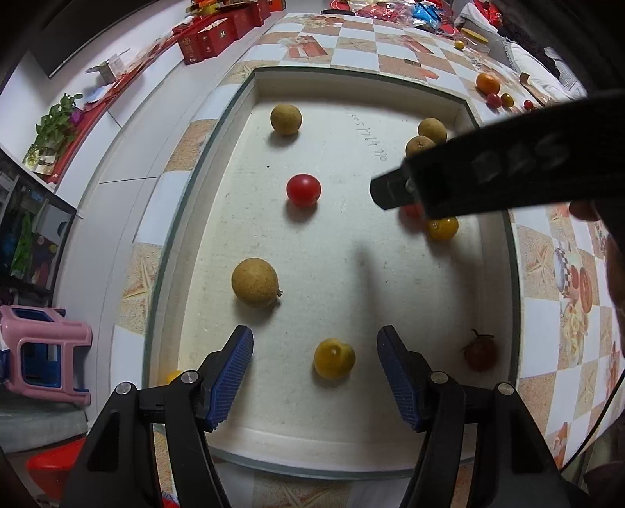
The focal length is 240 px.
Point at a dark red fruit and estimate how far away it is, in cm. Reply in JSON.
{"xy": [479, 353], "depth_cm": 11.5}
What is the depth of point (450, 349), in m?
0.130
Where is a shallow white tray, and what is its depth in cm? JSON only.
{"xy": [352, 97], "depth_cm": 18.9}
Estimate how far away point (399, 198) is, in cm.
10.8
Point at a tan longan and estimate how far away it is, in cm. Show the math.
Pixel: (255, 282)
Endpoints: (248, 258), (261, 307)
Apparent size = √((261 − 248)² + (307 − 258)²) = 51 px
Physical size ≈ 2.6 cm
Distance = focal length × physical size / apparent size = 240 × 2.6 / 51 = 12.2 cm
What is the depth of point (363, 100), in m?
0.190
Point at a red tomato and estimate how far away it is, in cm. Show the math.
Pixel: (304, 189)
Endpoints: (295, 208), (309, 174)
Apparent size = √((309 − 295)² + (208 − 174)²) = 37 px
Physical size ≈ 2.3 cm
Distance = focal length × physical size / apparent size = 240 × 2.3 / 37 = 14.9 cm
